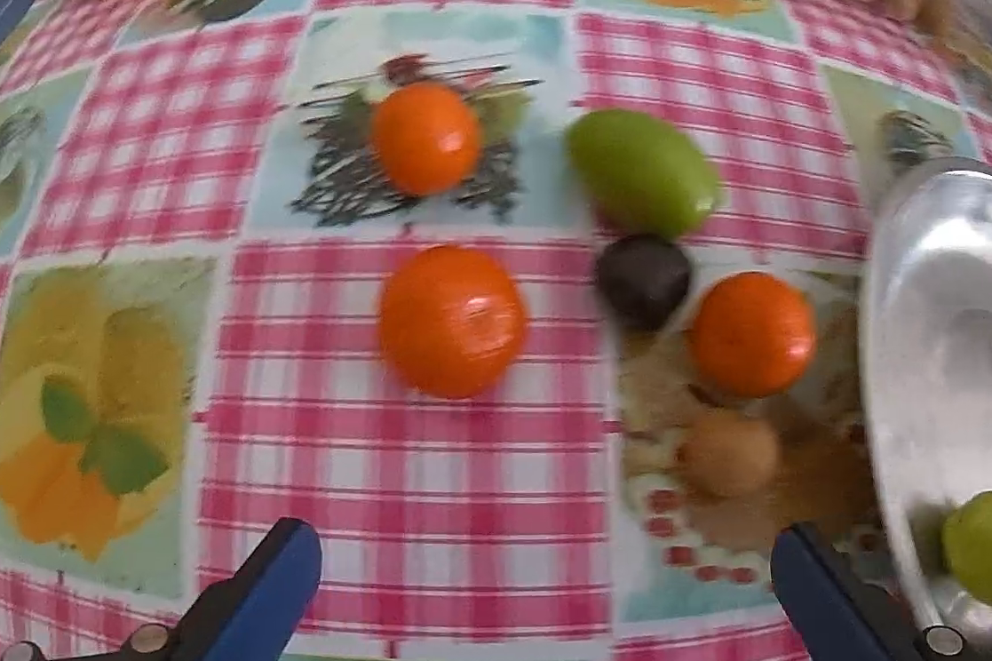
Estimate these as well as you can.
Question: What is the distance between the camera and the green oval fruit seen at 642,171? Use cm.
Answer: Somewhere near 15.7 cm.

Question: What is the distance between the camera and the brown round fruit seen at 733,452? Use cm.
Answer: Somewhere near 14.0 cm.

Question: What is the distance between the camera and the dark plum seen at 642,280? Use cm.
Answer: Somewhere near 15.5 cm.

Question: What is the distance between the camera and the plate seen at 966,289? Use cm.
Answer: Somewhere near 19.6 cm.

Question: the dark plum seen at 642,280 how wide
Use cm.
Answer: About 3.0 cm, judging by the image.

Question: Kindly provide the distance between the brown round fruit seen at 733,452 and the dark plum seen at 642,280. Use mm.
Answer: It comes to 55 mm.

